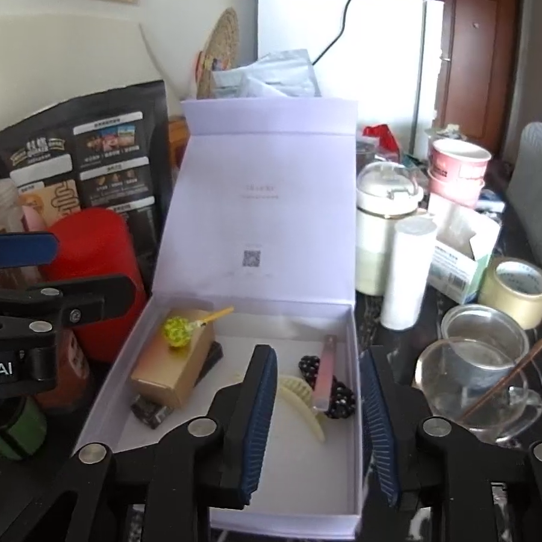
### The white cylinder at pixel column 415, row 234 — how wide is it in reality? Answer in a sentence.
The real width of the white cylinder at pixel column 415, row 234 is roughly 1.8 inches.

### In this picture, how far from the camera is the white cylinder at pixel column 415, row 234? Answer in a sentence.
The image puts the white cylinder at pixel column 415, row 234 at a depth of 14.7 inches.

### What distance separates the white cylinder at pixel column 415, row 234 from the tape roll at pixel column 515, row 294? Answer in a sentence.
The distance separating the white cylinder at pixel column 415, row 234 and the tape roll at pixel column 515, row 294 is roughly 6.6 inches.

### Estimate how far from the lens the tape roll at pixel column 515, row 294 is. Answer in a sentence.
Looking through the camera, the tape roll at pixel column 515, row 294 is about 16.4 inches away.

